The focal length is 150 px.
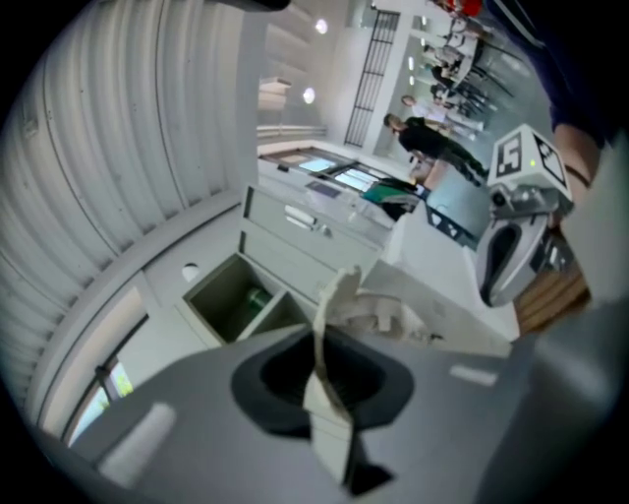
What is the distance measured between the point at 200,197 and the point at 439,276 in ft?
6.31

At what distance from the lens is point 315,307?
42.6 cm

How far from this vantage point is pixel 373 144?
4.82 meters

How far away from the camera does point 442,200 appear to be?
235.5cm

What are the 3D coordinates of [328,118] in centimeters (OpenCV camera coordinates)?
(52.4, -543.1, 479.0)

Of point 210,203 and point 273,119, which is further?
point 273,119

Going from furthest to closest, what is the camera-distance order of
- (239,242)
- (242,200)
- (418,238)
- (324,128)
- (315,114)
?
(324,128)
(315,114)
(242,200)
(418,238)
(239,242)

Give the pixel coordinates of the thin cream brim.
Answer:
[329,394]

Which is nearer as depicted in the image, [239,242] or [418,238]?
[239,242]

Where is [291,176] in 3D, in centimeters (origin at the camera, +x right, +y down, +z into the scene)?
(-37.8, -117.0, 212.6)

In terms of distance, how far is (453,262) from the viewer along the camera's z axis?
0.63 metres

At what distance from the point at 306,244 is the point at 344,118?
266.75 inches

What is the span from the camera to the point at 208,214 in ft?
3.88

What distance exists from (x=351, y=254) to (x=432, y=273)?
482 mm

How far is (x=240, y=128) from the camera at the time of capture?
928mm

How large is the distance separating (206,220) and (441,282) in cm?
176.5

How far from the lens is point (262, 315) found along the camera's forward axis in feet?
1.44

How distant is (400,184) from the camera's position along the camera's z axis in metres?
1.98
